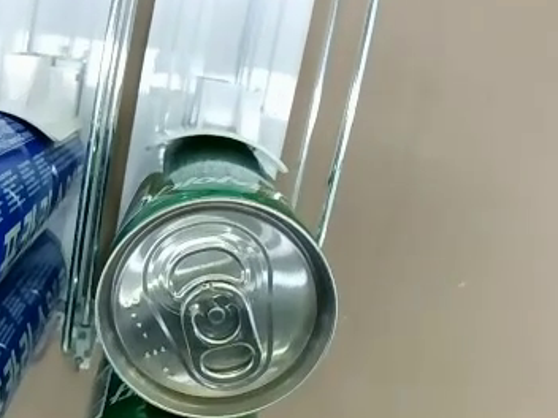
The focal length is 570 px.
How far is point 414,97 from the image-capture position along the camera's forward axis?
260 mm

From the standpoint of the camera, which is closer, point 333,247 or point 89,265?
point 89,265

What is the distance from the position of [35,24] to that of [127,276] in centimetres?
15.7

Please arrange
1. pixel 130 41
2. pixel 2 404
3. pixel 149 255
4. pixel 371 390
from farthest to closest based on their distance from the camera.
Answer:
pixel 371 390, pixel 130 41, pixel 2 404, pixel 149 255

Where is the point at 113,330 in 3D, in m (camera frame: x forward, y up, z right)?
(0.118, -0.026, -0.035)

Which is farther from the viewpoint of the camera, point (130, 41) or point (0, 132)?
point (130, 41)

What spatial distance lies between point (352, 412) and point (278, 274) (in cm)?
20.5

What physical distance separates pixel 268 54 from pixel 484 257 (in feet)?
0.485

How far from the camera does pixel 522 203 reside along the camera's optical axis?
0.282 m

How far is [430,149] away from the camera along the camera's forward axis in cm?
26.7

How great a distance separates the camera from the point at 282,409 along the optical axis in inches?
11.44

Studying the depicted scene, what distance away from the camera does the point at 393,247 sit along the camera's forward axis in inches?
10.90

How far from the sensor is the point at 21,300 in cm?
18.0

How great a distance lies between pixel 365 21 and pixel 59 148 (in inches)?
5.57

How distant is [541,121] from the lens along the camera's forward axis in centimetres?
27.2

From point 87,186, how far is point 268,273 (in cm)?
14.3

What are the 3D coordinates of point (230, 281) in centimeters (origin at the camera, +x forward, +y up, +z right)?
(11.8, -1.5, -1.0)

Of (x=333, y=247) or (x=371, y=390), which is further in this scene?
(x=371, y=390)

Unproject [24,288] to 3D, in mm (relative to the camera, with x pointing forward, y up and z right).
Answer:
(186, -27, -88)

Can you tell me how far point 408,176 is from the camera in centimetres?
26.9

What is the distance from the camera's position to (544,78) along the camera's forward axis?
26.7cm

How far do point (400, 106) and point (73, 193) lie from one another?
5.93 inches

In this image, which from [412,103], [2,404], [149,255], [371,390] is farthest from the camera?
[371,390]
